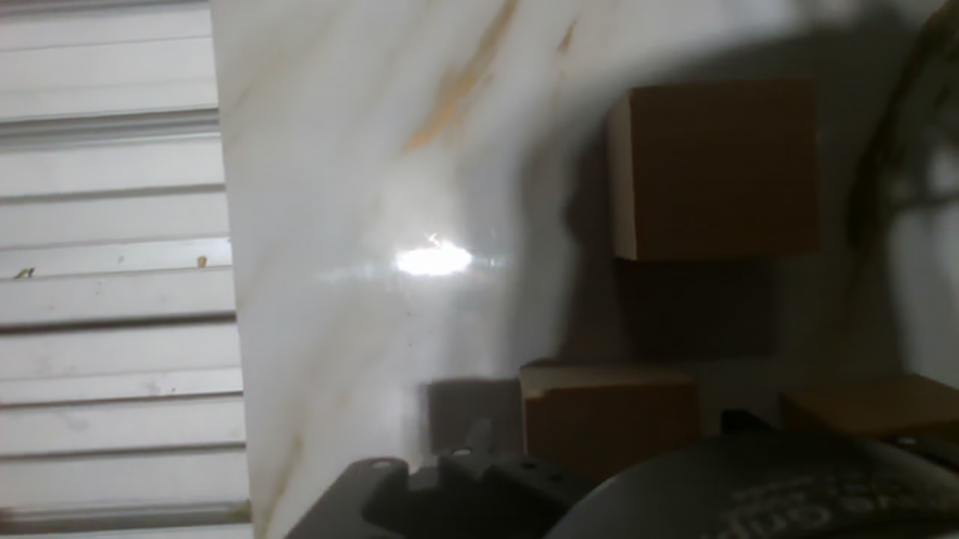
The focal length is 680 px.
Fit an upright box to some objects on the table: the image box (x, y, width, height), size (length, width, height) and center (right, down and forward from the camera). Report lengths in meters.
1. brown wooden block: [608, 79, 212, 182]; [0.052, 0.048, 0.047]; [0.067, -0.028, 0.210] m

